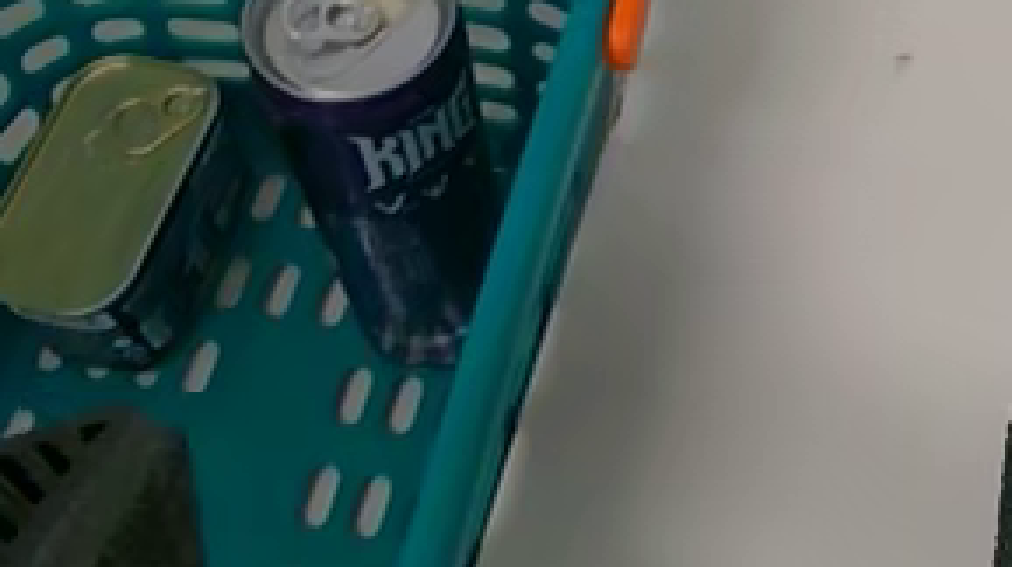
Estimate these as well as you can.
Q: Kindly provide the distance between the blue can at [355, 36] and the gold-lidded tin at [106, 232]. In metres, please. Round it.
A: 0.15m.
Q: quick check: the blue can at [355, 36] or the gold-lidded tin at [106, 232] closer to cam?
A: The blue can.
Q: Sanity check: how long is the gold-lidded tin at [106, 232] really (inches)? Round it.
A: 4in.
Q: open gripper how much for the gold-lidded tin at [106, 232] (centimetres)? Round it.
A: 7cm.
